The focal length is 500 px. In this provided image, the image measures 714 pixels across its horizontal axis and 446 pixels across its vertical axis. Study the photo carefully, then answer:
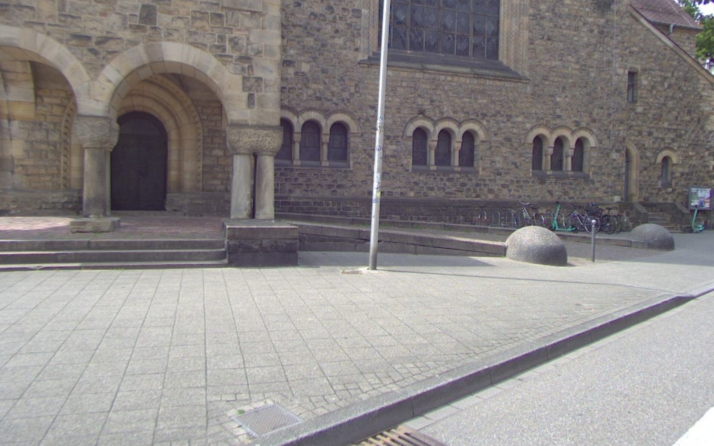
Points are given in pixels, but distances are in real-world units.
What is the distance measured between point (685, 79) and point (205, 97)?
2211 centimetres

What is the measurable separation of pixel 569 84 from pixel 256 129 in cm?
1557

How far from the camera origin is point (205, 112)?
47.9 feet

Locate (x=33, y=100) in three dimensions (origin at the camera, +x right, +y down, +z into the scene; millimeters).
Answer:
(-8906, -3239, 13222)

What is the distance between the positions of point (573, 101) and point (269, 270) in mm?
17125

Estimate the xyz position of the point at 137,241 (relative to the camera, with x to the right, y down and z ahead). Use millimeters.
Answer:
(-3703, 299, 8263)

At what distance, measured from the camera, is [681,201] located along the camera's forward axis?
21.5 m

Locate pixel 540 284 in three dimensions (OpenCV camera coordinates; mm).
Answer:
(2834, 909, 7833)

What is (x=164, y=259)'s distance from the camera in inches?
317

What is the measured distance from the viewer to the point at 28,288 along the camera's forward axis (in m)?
6.15

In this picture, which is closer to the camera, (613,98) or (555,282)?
(555,282)

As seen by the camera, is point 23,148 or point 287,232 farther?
point 23,148

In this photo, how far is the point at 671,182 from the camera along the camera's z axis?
23692 millimetres

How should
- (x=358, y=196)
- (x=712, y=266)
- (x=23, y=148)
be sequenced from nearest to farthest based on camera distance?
(x=712, y=266) < (x=23, y=148) < (x=358, y=196)

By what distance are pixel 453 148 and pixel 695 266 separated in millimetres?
9791

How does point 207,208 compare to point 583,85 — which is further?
point 583,85

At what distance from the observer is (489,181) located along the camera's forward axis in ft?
64.3

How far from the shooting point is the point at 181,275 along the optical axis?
7.26 m

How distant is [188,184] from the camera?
14669 millimetres

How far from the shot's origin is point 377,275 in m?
7.86

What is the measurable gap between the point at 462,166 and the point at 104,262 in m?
14.4

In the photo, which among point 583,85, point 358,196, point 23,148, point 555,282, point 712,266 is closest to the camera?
point 555,282

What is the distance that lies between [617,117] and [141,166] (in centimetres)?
1894
